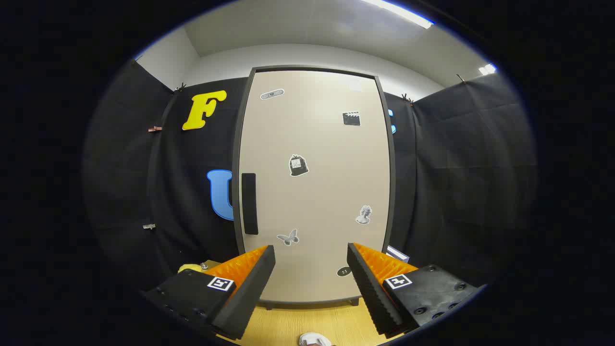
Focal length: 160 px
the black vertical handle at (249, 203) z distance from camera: 29.5cm.
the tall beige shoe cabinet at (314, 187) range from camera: 32.0cm.
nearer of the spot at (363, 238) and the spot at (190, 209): The spot at (363, 238).
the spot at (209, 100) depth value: 72.8cm.
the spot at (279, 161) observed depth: 31.2cm.
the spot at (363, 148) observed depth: 32.9cm.
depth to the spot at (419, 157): 88.0cm.
